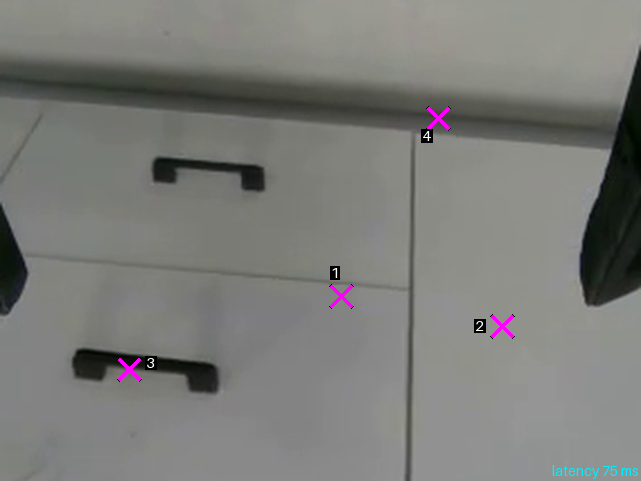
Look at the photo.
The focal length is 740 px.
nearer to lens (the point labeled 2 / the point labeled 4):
the point labeled 2
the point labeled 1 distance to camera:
566 mm
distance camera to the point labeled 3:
506 mm
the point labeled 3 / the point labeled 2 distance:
269 mm
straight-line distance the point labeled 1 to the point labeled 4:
298 mm
